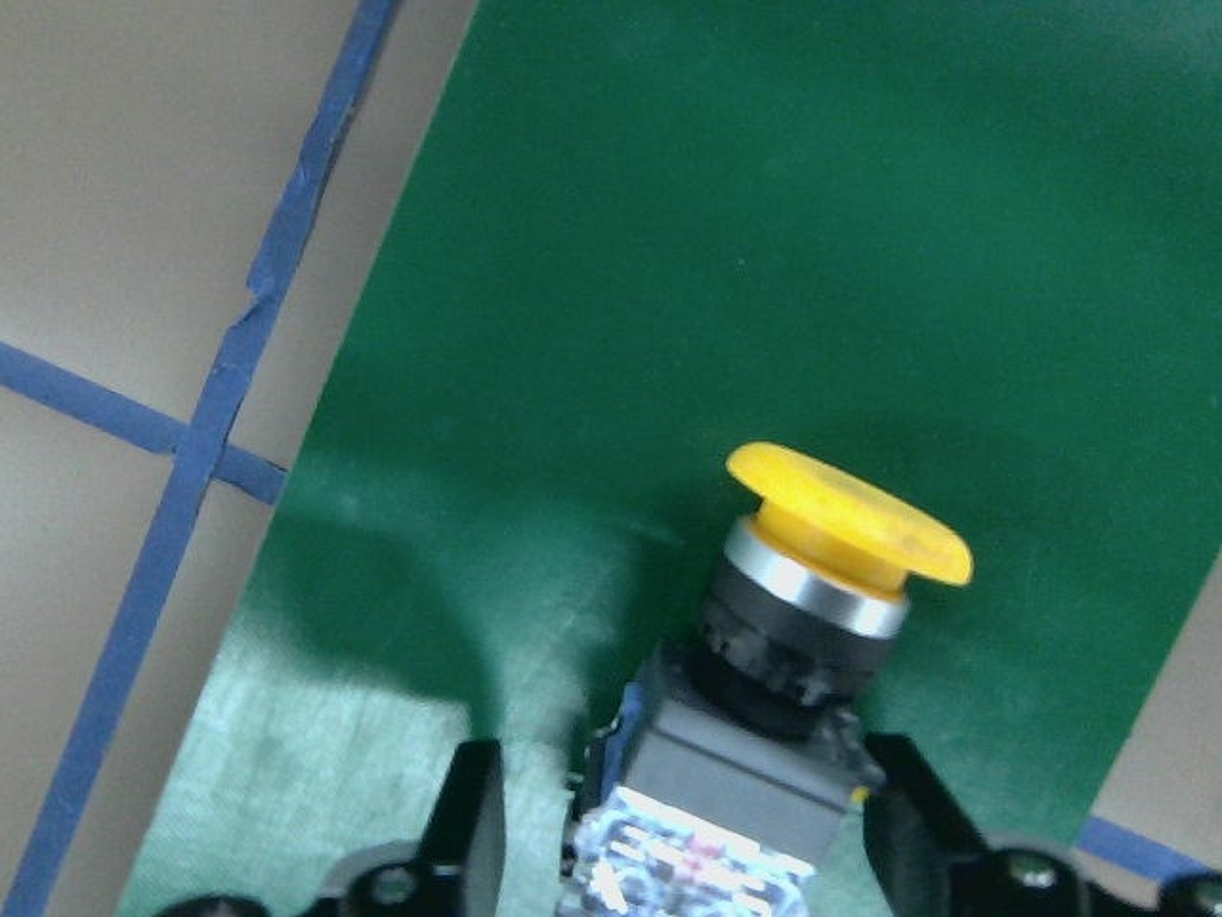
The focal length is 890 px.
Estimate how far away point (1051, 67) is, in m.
0.143
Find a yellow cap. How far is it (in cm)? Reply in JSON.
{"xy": [846, 530], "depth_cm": 13.0}
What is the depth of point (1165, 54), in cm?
14.2
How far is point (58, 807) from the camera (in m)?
0.227
